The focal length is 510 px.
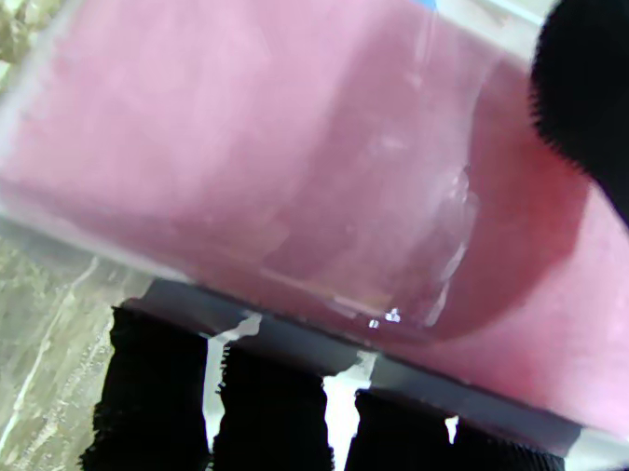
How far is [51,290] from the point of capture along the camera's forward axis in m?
0.230

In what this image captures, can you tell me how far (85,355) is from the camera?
29.8 cm

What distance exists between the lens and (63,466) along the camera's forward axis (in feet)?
1.134

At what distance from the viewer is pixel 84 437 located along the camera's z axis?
361mm

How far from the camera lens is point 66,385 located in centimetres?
29.2

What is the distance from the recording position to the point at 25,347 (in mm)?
233

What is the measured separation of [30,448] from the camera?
0.284 m

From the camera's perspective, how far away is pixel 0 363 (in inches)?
8.63
